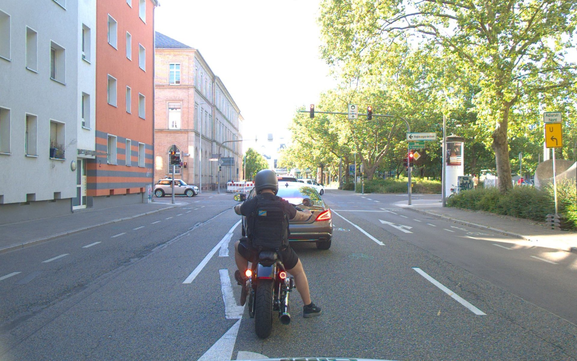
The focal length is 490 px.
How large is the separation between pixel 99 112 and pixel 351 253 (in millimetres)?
16124

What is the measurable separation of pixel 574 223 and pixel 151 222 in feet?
46.3

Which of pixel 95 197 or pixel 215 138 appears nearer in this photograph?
pixel 95 197

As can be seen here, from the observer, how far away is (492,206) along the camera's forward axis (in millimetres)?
20778

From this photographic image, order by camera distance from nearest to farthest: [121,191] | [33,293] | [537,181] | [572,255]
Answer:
[33,293]
[572,255]
[537,181]
[121,191]

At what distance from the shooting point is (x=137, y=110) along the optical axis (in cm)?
2777

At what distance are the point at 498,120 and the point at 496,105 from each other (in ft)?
4.37

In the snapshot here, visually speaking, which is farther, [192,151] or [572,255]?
[192,151]

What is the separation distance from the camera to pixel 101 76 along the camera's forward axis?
2231 cm

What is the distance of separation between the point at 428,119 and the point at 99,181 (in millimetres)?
36991

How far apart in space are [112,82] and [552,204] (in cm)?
2026

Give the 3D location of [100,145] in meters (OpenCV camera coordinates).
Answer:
(-8.82, -1.40, 22.16)

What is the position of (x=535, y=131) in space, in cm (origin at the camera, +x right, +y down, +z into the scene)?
(1074, -196, 2150)

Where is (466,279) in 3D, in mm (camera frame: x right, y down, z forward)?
(2737, 1536, 7662)

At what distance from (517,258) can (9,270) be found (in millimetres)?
9640

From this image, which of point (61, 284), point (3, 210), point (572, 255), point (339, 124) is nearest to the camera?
point (61, 284)

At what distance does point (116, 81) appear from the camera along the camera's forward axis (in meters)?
24.5

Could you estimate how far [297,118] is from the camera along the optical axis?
243ft

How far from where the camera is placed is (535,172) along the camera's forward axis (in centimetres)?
1832

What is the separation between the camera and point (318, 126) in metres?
75.4

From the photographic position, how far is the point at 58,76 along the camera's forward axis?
18665mm

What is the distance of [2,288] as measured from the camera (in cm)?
712

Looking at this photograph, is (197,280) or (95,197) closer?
(197,280)
